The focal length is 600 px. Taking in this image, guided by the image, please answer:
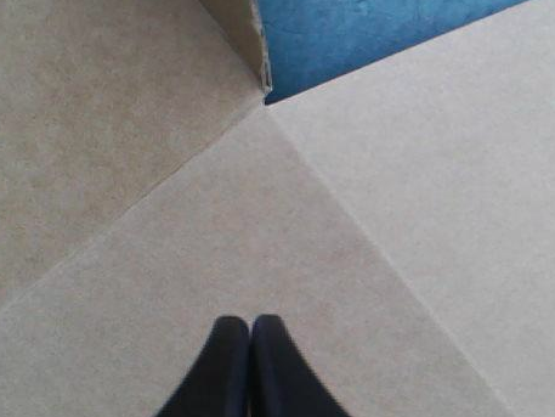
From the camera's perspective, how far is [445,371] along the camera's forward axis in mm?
212

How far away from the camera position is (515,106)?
197mm

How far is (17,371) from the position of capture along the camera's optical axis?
21.0 cm

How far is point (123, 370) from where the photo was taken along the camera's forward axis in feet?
0.684

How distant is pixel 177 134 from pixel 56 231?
2.15 inches

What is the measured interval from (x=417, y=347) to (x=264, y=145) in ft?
0.280

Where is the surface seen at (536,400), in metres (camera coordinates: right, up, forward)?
(0.090, -0.067, 0.220)

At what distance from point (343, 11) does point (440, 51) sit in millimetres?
36

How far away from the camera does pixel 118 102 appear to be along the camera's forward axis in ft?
0.642

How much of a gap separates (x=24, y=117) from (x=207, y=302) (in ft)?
0.292

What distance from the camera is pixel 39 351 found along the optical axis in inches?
8.20

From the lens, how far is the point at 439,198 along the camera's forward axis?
7.90 inches

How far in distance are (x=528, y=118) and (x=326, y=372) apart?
106 millimetres

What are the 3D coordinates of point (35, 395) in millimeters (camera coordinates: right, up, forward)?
(-86, -67, 211)

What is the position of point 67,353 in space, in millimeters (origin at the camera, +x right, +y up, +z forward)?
(-74, -51, 208)

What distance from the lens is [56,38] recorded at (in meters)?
0.199

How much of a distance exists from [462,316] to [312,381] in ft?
0.441

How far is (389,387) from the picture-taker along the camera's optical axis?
21.1 centimetres
